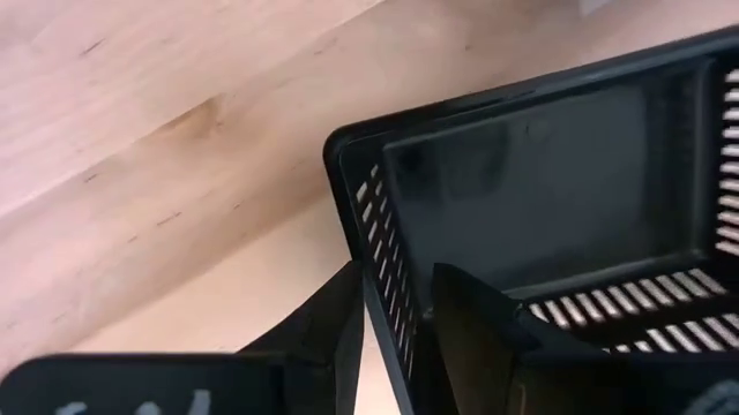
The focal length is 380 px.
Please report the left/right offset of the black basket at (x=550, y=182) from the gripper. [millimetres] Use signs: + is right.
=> +72
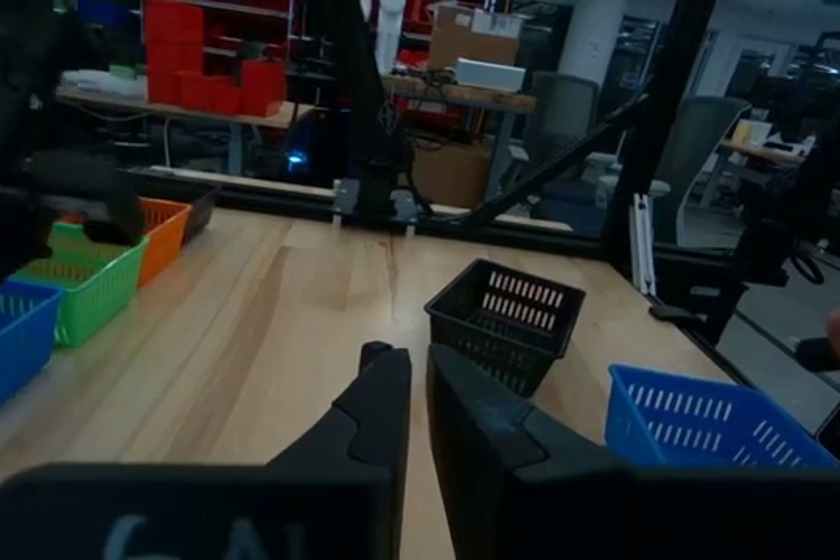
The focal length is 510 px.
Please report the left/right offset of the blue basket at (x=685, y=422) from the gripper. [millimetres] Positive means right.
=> +215
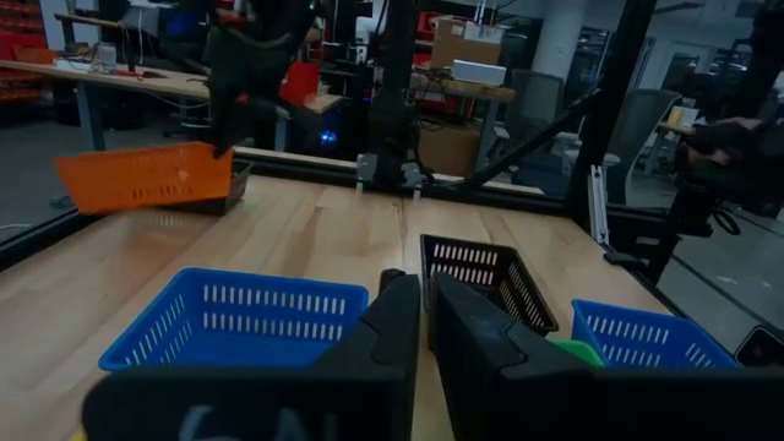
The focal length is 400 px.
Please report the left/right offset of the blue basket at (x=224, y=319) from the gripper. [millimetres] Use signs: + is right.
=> -160
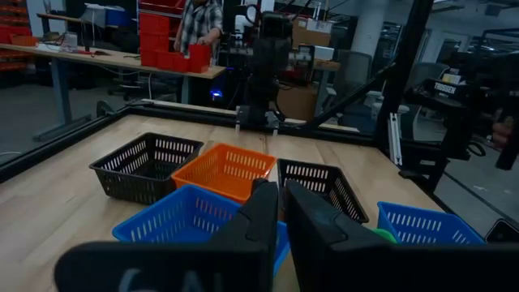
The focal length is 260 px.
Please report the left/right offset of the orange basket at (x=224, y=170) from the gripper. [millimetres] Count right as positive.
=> -85
